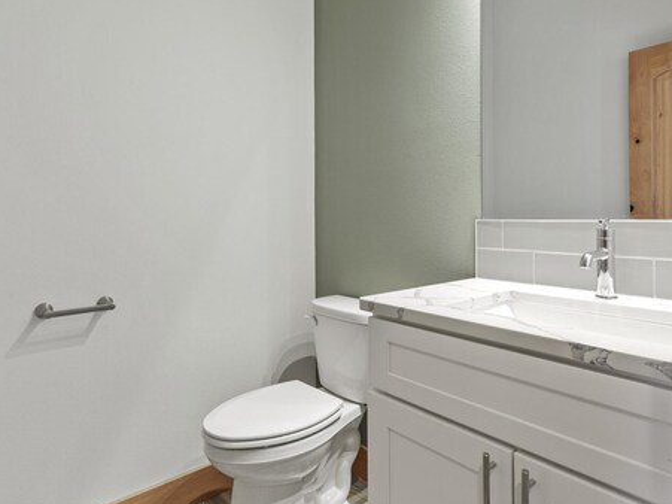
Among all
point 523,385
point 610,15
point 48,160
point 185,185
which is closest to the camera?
point 523,385

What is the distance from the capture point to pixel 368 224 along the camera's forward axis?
1.78 metres

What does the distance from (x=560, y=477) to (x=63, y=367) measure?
1.37m

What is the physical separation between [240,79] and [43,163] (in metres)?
0.77

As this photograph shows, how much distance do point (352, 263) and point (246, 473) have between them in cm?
87

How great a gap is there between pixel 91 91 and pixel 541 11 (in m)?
1.39

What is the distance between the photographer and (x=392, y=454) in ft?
3.36

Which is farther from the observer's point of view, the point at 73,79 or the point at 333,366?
the point at 333,366

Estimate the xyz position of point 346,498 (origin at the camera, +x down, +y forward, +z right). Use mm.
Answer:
(887, 1674, 36)

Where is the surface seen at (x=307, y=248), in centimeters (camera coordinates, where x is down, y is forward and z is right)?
(-2, 202, -13)

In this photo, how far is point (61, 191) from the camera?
137 centimetres

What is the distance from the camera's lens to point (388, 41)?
1.67 metres

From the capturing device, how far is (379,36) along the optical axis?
1696 millimetres

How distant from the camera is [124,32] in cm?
145

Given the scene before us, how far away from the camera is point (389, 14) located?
1.65 metres

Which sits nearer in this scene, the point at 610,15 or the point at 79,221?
the point at 610,15

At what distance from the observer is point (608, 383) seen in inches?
26.4

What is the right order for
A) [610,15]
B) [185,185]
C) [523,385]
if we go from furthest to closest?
[185,185], [610,15], [523,385]

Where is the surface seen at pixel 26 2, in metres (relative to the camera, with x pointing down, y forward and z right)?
(-0.73, 1.27, -0.91)

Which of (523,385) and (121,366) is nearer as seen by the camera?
(523,385)

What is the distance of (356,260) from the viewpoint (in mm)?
1834

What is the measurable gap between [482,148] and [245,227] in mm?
931

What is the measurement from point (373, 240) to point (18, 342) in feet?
3.95
